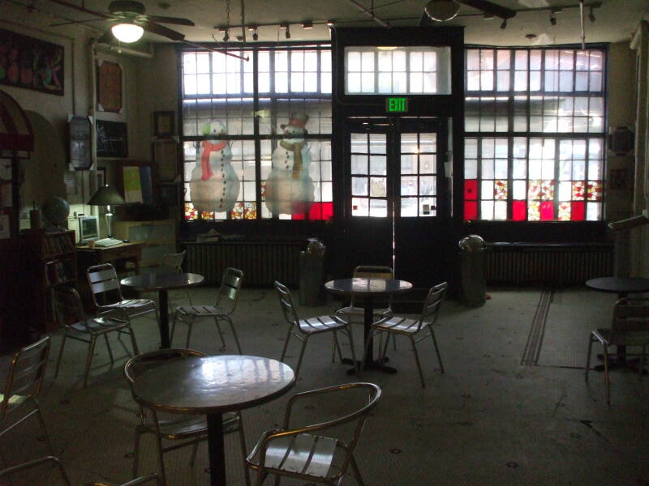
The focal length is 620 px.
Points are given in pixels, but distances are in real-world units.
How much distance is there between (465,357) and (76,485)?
12.4 feet

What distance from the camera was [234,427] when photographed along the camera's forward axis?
11.1 ft

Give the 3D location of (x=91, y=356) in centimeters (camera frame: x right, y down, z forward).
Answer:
(-199, 97, 527)

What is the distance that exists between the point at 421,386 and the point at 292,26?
5.93 metres

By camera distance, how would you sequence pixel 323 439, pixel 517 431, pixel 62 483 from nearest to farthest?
pixel 323 439 < pixel 62 483 < pixel 517 431

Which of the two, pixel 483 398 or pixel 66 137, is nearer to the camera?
pixel 483 398

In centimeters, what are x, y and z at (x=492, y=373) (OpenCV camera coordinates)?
(153, 119, 561)

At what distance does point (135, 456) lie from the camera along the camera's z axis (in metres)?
3.47

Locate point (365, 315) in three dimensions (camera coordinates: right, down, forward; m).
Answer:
(0.37, 0.66, 5.57)

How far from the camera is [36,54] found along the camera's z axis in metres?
7.72

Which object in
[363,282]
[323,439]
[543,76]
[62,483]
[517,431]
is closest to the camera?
[323,439]

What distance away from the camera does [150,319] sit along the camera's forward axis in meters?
7.86

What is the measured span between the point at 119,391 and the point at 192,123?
19.6 ft

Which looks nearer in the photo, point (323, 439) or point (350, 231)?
point (323, 439)

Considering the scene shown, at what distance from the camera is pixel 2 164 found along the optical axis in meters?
7.11

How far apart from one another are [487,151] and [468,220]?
1284 mm

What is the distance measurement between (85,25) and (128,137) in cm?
193

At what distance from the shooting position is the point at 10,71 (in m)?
7.31

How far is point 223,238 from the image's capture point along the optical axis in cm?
999

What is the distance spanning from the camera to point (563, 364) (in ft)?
19.1

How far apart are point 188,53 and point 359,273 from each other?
5.73 metres

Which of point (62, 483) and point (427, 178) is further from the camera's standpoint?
point (427, 178)

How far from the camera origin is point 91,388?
5254mm
